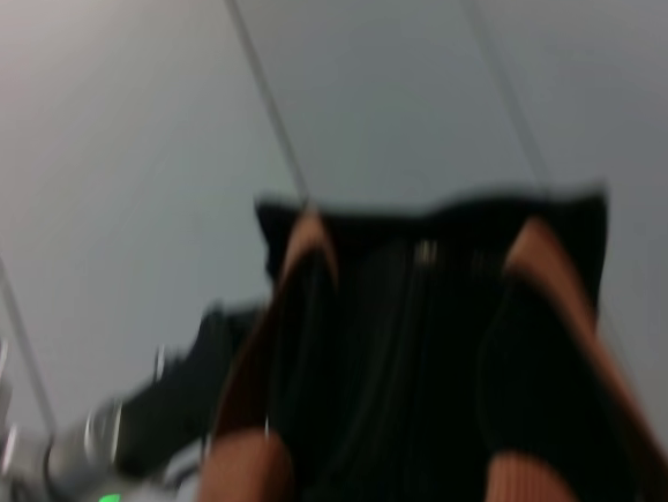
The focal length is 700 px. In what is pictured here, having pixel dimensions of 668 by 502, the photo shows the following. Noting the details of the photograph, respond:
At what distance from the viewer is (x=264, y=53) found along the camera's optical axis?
0.715 m

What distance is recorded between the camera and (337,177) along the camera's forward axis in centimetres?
72.1

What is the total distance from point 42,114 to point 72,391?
0.295 metres

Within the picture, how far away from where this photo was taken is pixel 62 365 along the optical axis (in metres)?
0.741

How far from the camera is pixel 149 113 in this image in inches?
29.25

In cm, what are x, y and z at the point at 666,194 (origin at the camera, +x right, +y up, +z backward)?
(24.3, 4.2, -51.6)

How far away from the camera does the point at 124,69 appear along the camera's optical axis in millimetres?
747

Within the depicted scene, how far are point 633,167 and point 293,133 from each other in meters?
0.332

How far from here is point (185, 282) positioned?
73.4 cm

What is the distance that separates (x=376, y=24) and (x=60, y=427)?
0.519 meters

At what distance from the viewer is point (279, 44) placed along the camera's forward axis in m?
0.711

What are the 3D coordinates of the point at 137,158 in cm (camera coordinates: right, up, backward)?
(-20.8, 9.8, -74.4)

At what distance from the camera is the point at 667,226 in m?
0.522

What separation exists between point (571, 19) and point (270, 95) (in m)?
0.306

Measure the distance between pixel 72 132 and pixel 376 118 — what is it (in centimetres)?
32.7

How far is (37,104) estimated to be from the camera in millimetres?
749

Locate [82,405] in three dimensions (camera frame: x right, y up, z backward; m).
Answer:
(-0.264, -0.162, -0.741)

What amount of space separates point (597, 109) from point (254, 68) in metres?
0.343
